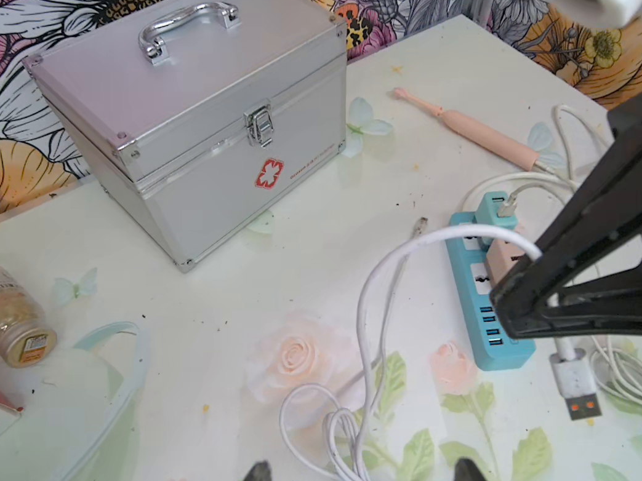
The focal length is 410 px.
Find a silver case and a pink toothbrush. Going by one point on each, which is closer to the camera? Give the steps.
Silver case: at (156, 121), depth ~ 32.7 cm
Pink toothbrush: at (500, 144), depth ~ 55.1 cm
Compare the depths: 32.7 < 55.1
Answer: silver case
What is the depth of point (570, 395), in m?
0.167
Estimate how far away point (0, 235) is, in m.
0.456
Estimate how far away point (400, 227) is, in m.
0.493
